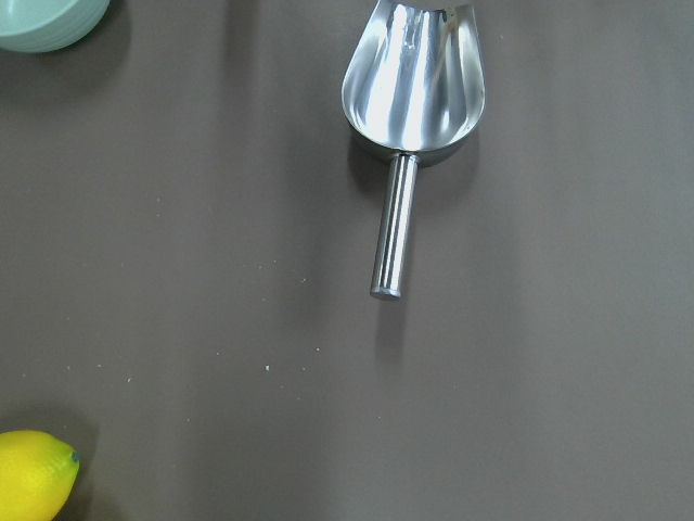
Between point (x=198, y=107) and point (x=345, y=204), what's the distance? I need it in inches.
approx. 5.4 inches
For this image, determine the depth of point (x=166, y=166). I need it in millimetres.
approx. 379 millimetres
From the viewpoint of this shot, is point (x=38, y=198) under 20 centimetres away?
no
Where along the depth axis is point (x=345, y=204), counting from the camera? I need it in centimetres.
approx. 36.6 centimetres
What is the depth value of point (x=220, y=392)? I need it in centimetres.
approx. 34.5 centimetres
